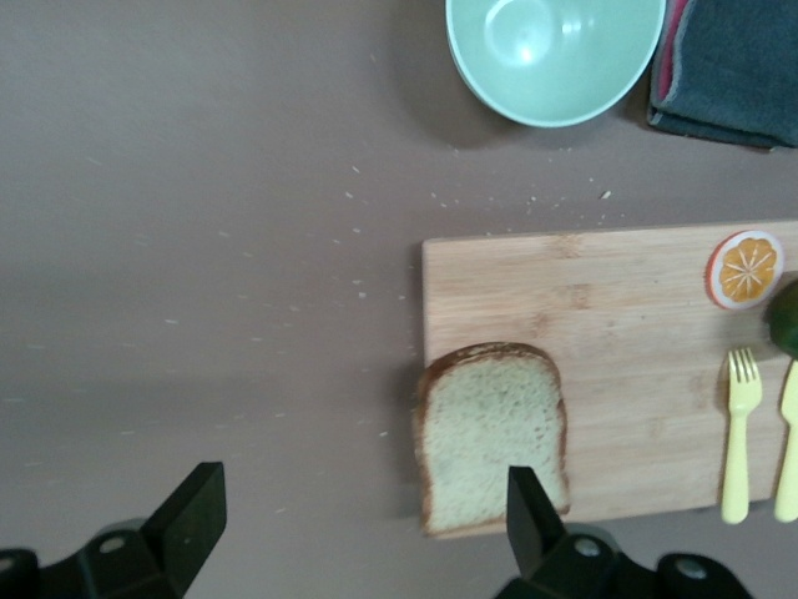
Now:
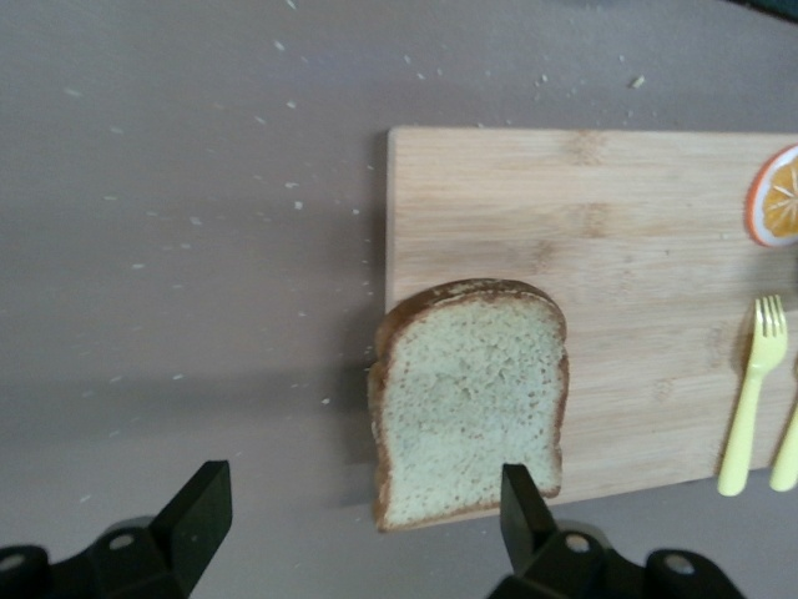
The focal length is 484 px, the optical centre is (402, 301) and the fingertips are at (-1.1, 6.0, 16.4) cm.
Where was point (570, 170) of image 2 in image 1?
[556, 262]
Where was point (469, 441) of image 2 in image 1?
[490, 465]
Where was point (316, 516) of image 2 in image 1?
[378, 524]
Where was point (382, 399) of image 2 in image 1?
[422, 432]
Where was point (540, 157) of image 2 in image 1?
[532, 255]
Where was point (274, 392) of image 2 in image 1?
[346, 427]
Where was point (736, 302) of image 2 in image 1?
[711, 354]
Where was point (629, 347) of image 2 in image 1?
[620, 392]
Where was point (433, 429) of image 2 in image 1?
[461, 455]
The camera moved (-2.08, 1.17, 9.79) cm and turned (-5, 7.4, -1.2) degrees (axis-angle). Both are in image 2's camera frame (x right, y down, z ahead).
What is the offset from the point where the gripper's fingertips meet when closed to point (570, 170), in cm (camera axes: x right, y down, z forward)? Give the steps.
In image 1: (556, 262)
Lens distortion: small
With the camera's turn undone = (556, 262) rotated by (5, -7.4, 1.2) degrees = (492, 224)
Parallax in x = 492 - 570 = -78 px
Pixels from centre = 492 - 402 = 90 px
Depth = (focal length × move right - pixels from centre × move ahead) / parallax = (484 × (-2.08) - 90 × 9.79) / (-78) = (-1006.72 - 881.1) / (-78) = -1887.82 / (-78) = 24.2 cm
Right of the camera = (x - centre x) × depth / focal length = (570 - 402) × 24.2 / 484 = 8.4 cm
Down from the camera = (y - centre y) × depth / focal length = (170 - 301) × 24.2 / 484 = -6.5 cm
From the fingertips = (right, down, depth) - fingertips = (8.4, -6.5, 24.2) - (-1.1, 6.0, 16.4) = (9.5, -12.5, 7.8) cm
If I closed now, would that point be between the fingertips? no
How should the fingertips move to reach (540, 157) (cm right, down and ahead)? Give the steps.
In image 1: (532, 255)
Lens distortion: small
With the camera's turn undone = (532, 255) rotated by (5, -7.4, 1.2) degrees = (469, 216)
Parallax in x = 469 - 540 = -71 px
Pixels from centre = 469 - 402 = 67 px
Depth = (focal length × move right - pixels from centre × move ahead) / parallax = (484 × (-2.08) - 67 × 9.79) / (-71) = (-1006.72 - 655.93) / (-71) = -1662.65 / (-71) = 23.4 cm
Right of the camera = (x - centre x) × depth / focal length = (540 - 402) × 23.4 / 484 = 6.7 cm
Down from the camera = (y - centre y) × depth / focal length = (157 - 301) × 23.4 / 484 = -7.0 cm
From the fingertips = (right, down, depth) - fingertips = (6.7, -7.0, 23.4) - (-1.1, 6.0, 16.4) = (7.8, -13.0, 7.0) cm
If I closed now, would that point be between the fingertips? no
